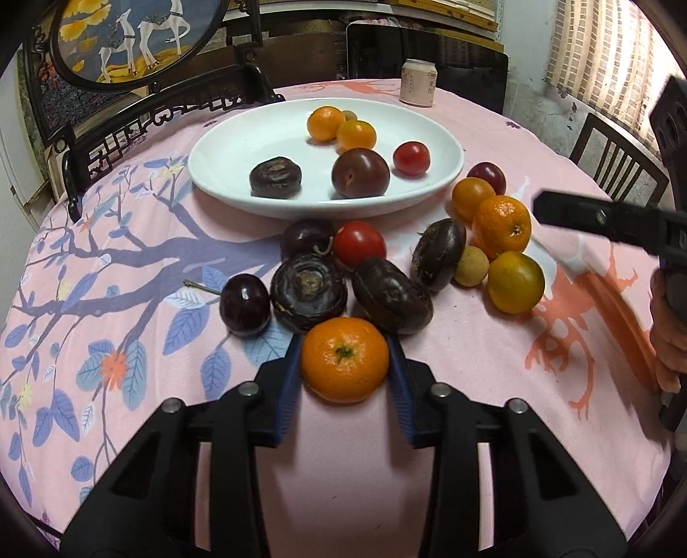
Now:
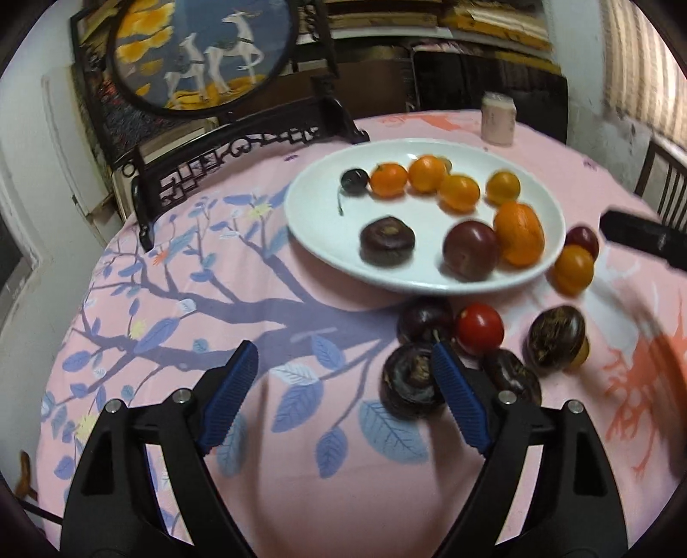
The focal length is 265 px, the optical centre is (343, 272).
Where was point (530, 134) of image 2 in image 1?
[454, 99]
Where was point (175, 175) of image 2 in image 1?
[102, 147]
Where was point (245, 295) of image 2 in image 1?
[151, 241]
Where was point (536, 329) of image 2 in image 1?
[422, 245]
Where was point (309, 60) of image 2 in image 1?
[243, 34]
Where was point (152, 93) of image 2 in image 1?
[86, 69]
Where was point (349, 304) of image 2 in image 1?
[240, 236]
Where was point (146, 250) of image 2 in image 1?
[74, 221]
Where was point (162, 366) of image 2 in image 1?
[81, 317]
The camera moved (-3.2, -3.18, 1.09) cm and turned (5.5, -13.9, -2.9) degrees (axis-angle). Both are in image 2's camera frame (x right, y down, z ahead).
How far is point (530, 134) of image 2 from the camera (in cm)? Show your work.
In image 1: (454, 99)
Lens distortion: too large to triangulate
Depth by eye ≈ 40.4 cm
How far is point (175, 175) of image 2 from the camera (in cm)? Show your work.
In image 1: (102, 147)
Lens distortion: too large to triangulate
Depth by eye ≈ 32.6 cm
